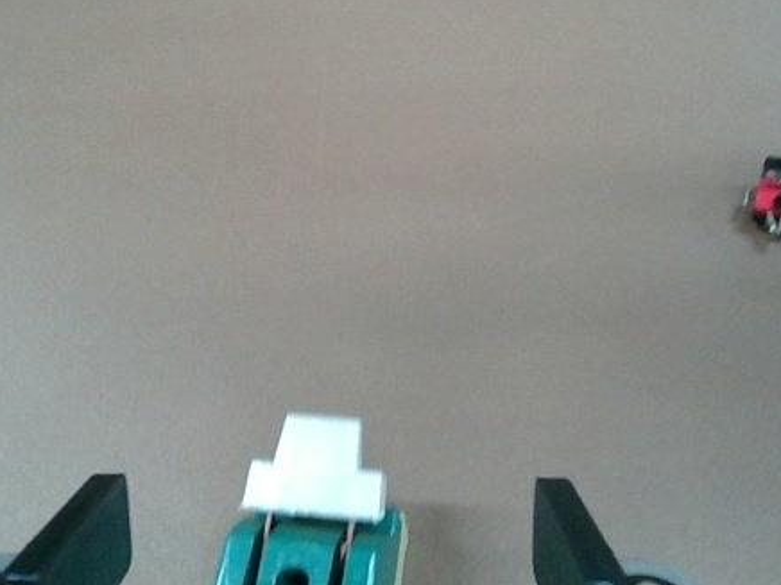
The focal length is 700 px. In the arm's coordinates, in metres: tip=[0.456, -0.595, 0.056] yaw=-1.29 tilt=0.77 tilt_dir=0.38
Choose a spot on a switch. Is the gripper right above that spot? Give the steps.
Switch: at (301, 578)
Spot straight below the gripper: (343, 541)
Offset right in the picture ≈ -0.011 m
Offset up in the picture ≈ -0.008 m
Picture right, in the arm's axes = (cos(yaw), sin(yaw)) = (cos(-1.29), sin(-1.29)) = (0.277, -0.961)
Picture up, in the arm's axes = (-sin(yaw), cos(yaw)) = (0.961, 0.277)
Move = offset right × picture right + offset up × picture up = -0.011 × (0.277, -0.961) + (-0.008) × (0.961, 0.277) = (-0.011, 0.008) m
Goal = tip + move = (0.456, -0.595) + (-0.011, 0.008) = (0.445, -0.587) m
Distance to move = √((-0.011)² + 0.008²) = 0.014 m
Lined up (within 0.02 m)? 0.014 < 0.02, so yes
